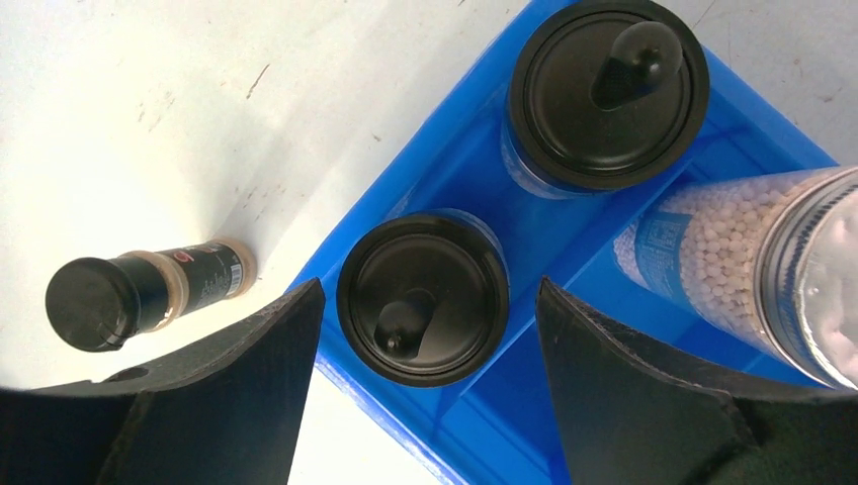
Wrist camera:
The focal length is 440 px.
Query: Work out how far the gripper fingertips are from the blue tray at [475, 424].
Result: 4.8 inches
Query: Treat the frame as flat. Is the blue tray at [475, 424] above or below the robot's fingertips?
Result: below
